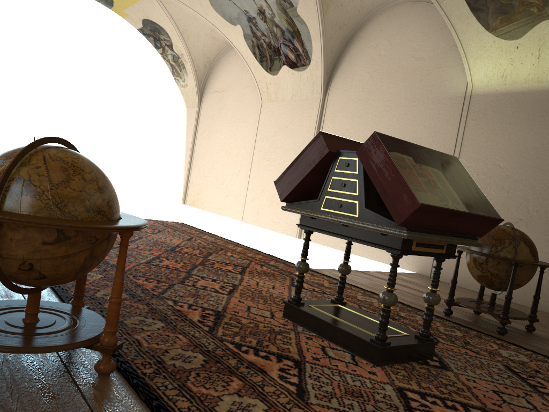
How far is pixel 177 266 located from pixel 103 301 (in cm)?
231

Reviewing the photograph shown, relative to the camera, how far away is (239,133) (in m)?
17.5

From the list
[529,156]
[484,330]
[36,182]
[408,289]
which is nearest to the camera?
[36,182]

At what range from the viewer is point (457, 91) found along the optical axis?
10483mm

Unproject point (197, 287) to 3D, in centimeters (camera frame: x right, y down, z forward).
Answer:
(-93, 86, 571)

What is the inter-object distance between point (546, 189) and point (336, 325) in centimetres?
633

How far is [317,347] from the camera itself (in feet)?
13.8

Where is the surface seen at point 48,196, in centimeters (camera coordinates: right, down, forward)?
(-127, -11, 267)

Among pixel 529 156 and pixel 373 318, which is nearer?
pixel 373 318

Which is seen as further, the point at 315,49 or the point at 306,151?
the point at 315,49

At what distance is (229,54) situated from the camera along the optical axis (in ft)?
61.3

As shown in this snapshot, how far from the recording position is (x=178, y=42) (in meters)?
18.6

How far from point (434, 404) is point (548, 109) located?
7.50m

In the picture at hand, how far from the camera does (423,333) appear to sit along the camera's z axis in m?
4.43

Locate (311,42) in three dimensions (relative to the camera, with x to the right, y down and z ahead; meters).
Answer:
(1.05, -4.85, 13.36)

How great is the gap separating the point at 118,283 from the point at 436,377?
2.70 m

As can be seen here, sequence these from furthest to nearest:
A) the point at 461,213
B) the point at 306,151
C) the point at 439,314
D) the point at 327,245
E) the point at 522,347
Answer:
1. the point at 327,245
2. the point at 439,314
3. the point at 522,347
4. the point at 306,151
5. the point at 461,213

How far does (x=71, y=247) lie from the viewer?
2.76 m

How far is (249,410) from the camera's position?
2.84 metres

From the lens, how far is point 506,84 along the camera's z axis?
9511 millimetres

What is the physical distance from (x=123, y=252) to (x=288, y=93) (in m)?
12.9

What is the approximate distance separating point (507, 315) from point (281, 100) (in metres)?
11.0

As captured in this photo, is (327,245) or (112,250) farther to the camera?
(327,245)
